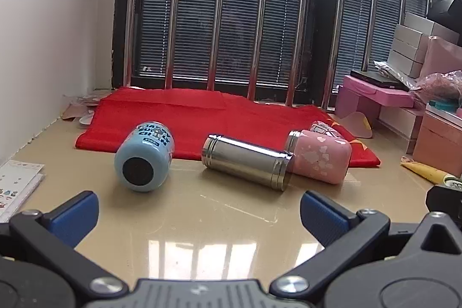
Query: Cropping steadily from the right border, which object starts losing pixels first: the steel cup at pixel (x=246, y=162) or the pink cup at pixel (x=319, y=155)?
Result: the pink cup
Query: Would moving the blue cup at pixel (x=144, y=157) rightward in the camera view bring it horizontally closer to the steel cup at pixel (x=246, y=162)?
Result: yes
